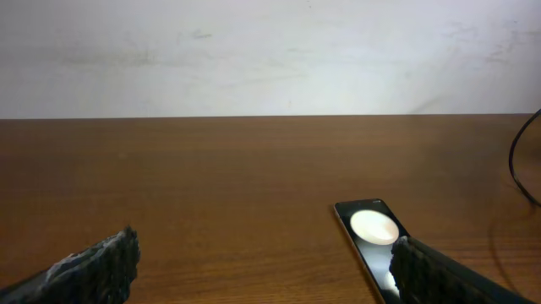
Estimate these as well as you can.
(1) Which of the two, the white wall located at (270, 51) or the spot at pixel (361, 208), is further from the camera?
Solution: The white wall located at (270, 51).
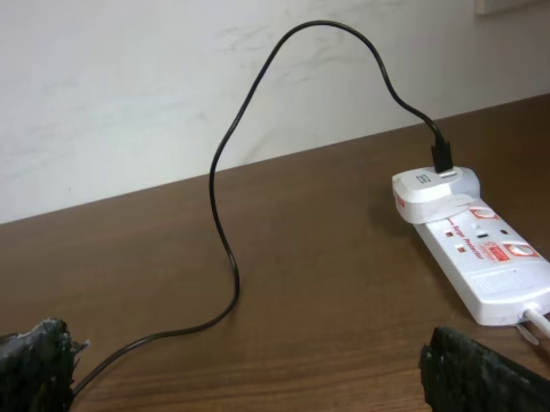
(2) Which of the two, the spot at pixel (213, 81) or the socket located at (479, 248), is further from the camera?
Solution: The spot at pixel (213, 81).
